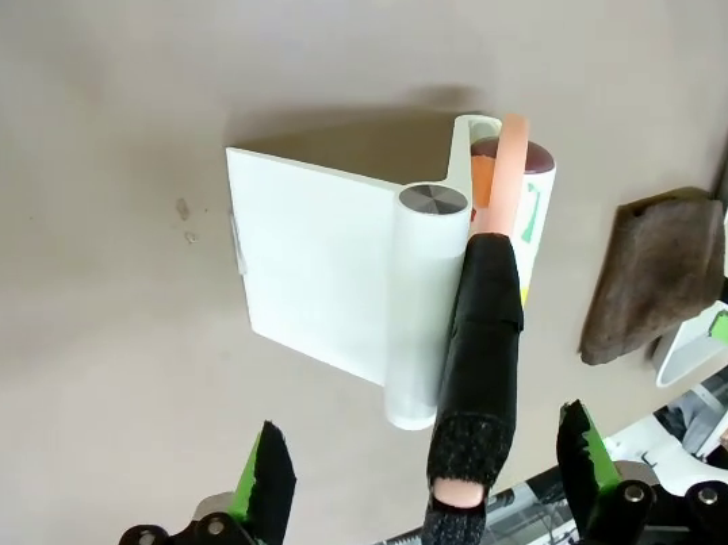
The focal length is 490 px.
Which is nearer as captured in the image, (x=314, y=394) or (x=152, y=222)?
(x=152, y=222)

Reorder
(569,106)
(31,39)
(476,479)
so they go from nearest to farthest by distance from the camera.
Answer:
1. (476,479)
2. (31,39)
3. (569,106)

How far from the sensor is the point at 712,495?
82 millimetres

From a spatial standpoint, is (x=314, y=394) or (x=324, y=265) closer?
(x=324, y=265)

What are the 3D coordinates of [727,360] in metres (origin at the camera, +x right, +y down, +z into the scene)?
(0.699, 0.161, 0.749)

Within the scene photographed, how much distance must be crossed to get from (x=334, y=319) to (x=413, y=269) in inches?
2.66

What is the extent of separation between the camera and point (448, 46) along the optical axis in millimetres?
216

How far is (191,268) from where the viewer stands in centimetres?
22.8

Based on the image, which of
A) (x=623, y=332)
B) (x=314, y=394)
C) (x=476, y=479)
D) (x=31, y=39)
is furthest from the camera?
(x=623, y=332)

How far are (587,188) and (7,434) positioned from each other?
0.408 metres

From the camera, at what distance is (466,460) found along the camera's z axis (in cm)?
11.1

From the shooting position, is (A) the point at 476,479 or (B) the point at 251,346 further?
(B) the point at 251,346

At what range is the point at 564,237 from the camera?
328 millimetres

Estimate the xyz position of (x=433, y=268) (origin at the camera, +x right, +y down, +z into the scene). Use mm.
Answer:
(23, -1, 162)

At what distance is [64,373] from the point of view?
0.226m

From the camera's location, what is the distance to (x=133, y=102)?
0.175 meters

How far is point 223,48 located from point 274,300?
0.120 m

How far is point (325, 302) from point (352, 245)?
3.7 cm

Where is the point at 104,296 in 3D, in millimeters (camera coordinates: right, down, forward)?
(-126, 10, 215)

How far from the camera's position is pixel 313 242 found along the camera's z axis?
20.5 cm

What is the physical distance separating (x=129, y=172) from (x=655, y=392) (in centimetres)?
70.9

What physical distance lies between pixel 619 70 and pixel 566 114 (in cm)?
5.1

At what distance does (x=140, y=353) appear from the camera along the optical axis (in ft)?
0.788
